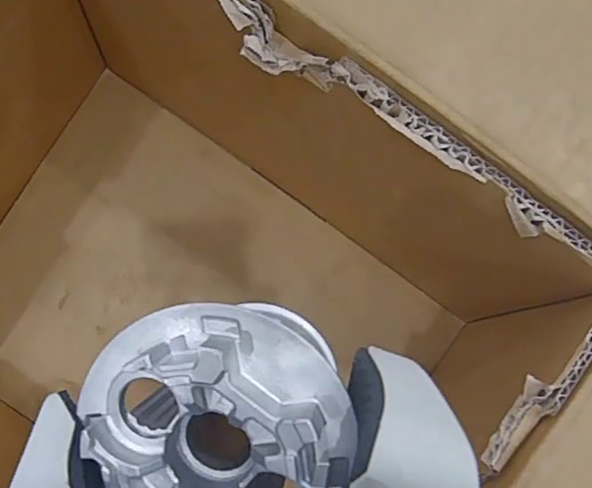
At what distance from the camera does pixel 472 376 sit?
296mm

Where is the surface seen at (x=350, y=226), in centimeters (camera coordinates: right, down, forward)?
(3.1, -0.7, 35.3)

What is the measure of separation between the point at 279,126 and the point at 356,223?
0.267 ft

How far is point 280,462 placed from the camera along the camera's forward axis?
0.328 feet

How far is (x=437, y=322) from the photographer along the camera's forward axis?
0.37 meters

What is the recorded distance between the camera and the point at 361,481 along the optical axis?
86 millimetres

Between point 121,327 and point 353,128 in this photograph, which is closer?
point 353,128

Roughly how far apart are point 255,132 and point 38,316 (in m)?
0.18

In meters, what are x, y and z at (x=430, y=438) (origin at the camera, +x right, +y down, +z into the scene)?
(0.023, 0.034, 0.094)

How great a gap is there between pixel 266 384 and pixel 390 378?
2.4 cm

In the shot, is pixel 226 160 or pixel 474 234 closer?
pixel 474 234

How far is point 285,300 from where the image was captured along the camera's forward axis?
36.8 cm

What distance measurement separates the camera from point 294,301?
368 millimetres

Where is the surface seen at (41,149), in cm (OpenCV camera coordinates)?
(-16.5, -6.0, 35.8)

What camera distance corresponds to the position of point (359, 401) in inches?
4.37

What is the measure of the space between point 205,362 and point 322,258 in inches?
10.59

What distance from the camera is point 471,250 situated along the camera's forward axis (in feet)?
0.91

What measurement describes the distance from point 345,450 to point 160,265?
0.28m

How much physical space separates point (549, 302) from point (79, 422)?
230 mm

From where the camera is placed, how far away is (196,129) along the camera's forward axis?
0.38m

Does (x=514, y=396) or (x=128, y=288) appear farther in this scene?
(x=128, y=288)
